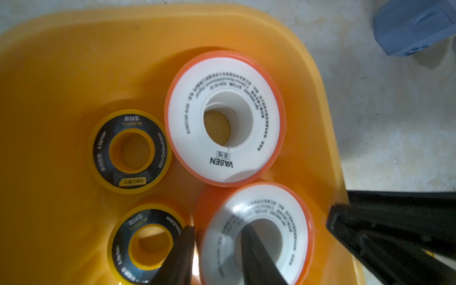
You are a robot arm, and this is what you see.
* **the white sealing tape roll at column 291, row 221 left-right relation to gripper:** right
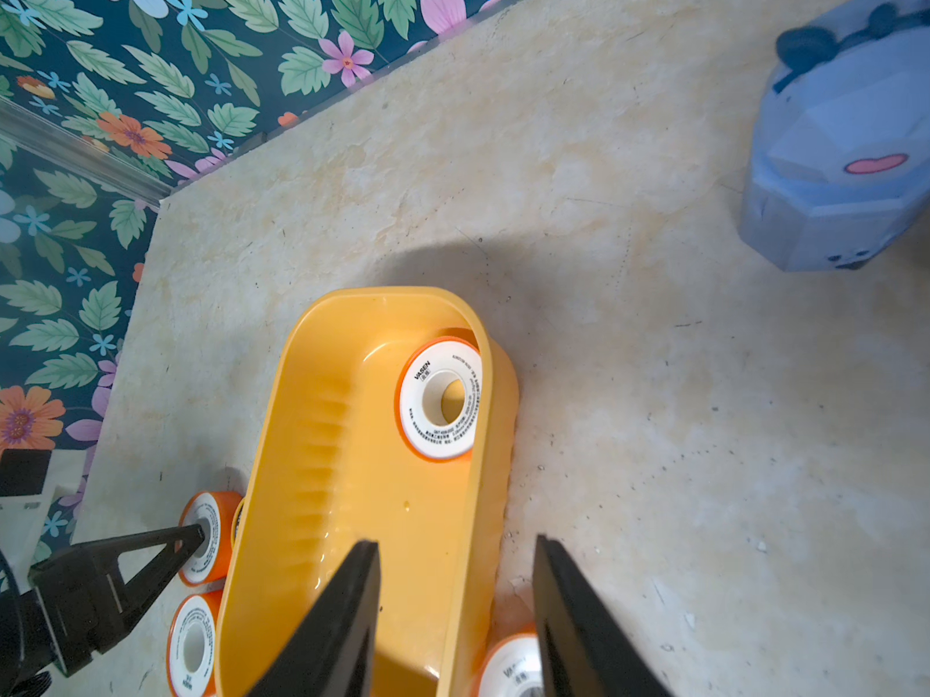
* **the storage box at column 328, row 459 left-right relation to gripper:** left
